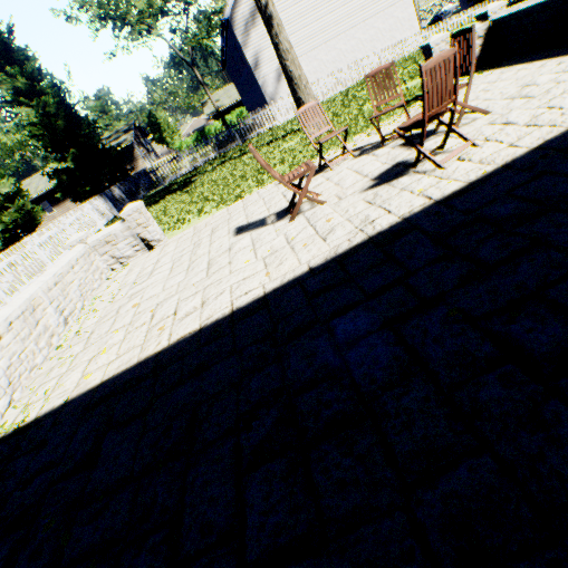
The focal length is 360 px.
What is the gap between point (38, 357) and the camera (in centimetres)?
515

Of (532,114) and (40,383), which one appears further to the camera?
(40,383)

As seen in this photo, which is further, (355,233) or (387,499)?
(355,233)

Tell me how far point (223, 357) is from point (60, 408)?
6.52 feet

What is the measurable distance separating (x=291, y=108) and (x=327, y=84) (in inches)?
105

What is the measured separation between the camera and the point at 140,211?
774 centimetres

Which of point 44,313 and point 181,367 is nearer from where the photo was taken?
point 181,367

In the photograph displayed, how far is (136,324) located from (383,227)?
3305 mm

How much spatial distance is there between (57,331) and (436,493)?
598cm

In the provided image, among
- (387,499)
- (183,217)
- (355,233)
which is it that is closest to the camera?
(387,499)

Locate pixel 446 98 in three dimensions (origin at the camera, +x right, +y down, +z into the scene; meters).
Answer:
(1.84, -2.09, 3.94)

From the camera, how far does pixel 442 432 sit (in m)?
1.61

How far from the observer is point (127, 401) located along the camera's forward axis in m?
3.22

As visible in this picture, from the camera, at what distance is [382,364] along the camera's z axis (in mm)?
2122

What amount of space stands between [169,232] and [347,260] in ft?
22.5

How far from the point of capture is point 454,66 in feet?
12.4

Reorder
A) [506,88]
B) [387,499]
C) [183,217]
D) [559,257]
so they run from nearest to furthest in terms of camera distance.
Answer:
[387,499] → [559,257] → [506,88] → [183,217]

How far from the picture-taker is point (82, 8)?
35187mm

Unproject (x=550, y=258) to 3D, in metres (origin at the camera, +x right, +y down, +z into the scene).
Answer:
(1.67, -0.16, 2.15)

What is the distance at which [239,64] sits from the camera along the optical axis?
25.2 metres

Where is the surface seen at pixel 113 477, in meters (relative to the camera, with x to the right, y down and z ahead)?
(-1.15, 1.31, 2.48)

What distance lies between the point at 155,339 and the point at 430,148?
4.36 metres

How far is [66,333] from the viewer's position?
5.91 meters
